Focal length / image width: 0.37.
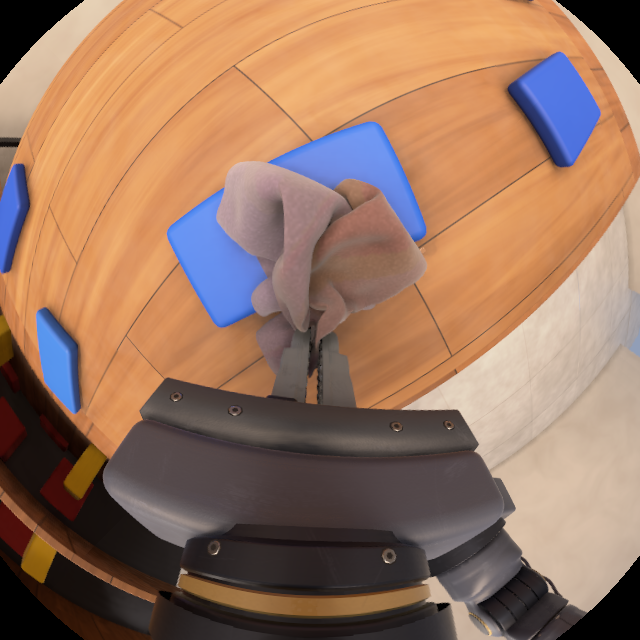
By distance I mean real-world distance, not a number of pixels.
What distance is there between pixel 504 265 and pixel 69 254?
464mm

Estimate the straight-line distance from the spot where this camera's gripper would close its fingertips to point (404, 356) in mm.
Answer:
93

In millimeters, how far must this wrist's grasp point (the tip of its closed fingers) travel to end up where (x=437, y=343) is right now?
118

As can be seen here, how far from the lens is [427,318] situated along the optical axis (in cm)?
19.2

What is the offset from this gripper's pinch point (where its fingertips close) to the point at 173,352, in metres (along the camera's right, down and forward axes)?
(-0.142, 0.017, 0.043)

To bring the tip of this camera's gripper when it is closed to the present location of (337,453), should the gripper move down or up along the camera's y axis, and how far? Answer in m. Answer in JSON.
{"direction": "down", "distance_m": 0.021}

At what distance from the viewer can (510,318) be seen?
19.1 centimetres

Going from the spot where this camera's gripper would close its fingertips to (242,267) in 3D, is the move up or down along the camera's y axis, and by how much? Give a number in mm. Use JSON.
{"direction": "up", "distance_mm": 50}

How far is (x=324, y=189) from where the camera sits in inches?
3.90

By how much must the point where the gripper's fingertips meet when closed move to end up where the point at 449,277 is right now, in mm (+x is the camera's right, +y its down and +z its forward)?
(112, -51, 14)

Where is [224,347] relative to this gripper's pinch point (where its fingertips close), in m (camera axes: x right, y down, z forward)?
(-0.082, 0.009, 0.040)

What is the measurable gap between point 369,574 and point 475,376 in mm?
1387

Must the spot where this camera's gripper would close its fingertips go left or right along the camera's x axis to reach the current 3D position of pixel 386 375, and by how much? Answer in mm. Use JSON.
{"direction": "right", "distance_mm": 66}

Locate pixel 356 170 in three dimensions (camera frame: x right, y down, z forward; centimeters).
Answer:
(2.2, -9.2, 12.6)

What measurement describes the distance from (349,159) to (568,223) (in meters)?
0.261

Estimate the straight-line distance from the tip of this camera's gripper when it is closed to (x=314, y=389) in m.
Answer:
0.076

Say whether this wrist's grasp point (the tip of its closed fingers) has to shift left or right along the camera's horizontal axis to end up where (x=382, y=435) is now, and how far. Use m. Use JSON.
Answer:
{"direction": "right", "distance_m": 0.022}

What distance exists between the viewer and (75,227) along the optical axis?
151 mm

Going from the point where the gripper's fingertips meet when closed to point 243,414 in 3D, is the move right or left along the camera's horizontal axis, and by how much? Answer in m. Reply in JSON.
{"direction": "left", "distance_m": 0.019}

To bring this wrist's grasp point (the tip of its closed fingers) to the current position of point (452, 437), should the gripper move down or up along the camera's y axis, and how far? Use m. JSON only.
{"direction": "down", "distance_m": 0.023}
